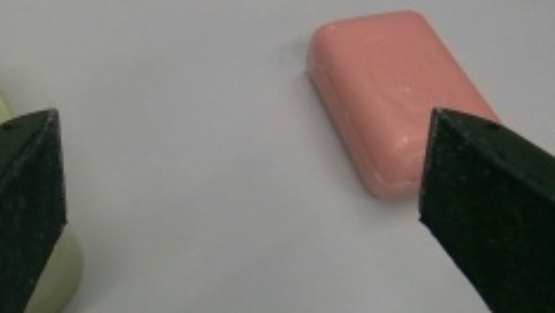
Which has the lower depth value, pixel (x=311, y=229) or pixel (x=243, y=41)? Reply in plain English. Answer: Closer: pixel (x=311, y=229)
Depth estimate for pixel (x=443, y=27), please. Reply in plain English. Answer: I'd estimate 27.3 cm.
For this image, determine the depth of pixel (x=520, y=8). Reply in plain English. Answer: Close to 28.9 cm.
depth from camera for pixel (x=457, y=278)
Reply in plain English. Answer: Depth: 20.0 cm.
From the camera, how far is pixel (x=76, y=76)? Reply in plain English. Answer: Estimated at 22.0 cm.
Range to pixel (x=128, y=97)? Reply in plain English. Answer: 21.8 cm or so.
